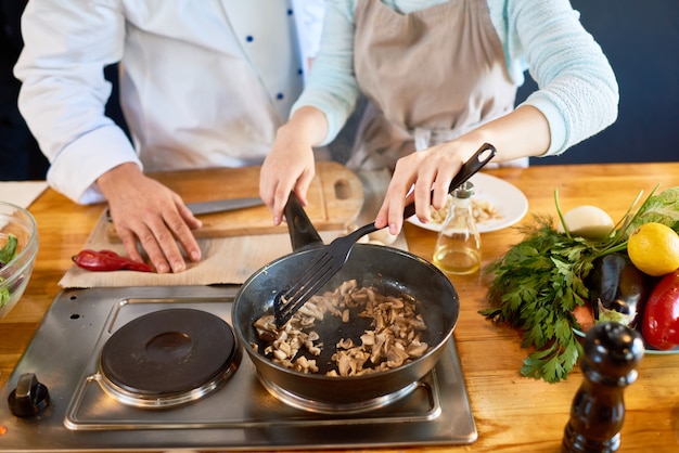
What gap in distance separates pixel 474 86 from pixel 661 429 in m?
0.77

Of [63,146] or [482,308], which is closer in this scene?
[482,308]

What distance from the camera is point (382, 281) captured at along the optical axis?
1009 millimetres

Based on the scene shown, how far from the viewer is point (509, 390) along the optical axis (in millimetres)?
832

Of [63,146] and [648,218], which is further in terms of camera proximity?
[63,146]

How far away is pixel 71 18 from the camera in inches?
49.6

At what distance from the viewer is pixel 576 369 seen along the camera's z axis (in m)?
0.86

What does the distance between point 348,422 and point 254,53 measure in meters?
0.95

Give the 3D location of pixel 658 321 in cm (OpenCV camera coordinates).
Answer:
(43, 13, 82)

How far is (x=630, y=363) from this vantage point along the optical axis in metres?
0.58

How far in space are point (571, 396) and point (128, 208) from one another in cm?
86

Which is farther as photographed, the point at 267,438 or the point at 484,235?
the point at 484,235

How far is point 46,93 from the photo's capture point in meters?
1.29

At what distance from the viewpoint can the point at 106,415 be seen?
803mm

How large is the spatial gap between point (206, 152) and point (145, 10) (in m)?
0.36

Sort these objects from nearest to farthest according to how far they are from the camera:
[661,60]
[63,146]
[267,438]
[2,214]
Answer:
[267,438], [2,214], [63,146], [661,60]

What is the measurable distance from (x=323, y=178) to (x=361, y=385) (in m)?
0.74

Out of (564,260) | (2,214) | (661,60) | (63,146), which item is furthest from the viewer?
(661,60)

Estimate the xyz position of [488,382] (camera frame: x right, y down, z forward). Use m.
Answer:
(0.21, 0.22, 0.85)

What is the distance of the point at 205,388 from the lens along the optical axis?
83cm

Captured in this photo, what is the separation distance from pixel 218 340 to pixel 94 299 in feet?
0.93

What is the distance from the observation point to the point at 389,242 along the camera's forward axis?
1.16 m

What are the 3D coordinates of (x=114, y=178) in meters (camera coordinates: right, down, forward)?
(-0.47, -0.10, 1.26)
